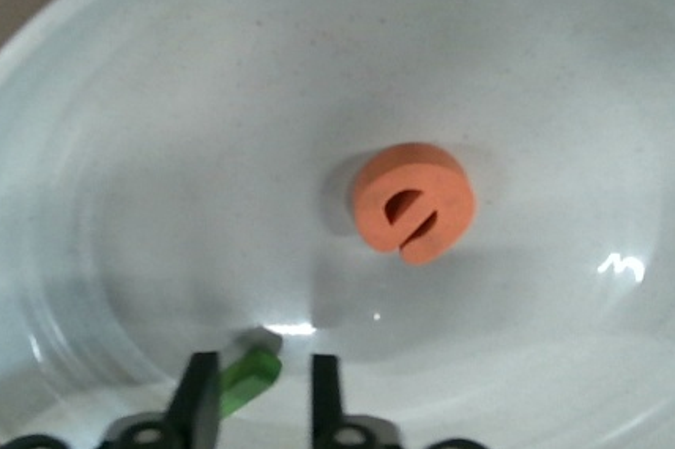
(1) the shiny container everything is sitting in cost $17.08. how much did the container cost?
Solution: it cost $17.08.
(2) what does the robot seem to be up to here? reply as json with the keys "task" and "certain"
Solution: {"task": "picking up or placing small pieces in a pale dish", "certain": false}
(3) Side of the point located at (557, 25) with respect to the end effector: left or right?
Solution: right
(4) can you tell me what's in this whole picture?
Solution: an orange piece shaped like a lowercase e is lying in a shiny, pale dish or basin. a green piece is down near the bottom, partly behind one of two dark gripper fingers. there are a few bright reflections on the pale surface.
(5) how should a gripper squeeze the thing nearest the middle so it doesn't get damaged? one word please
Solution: gently
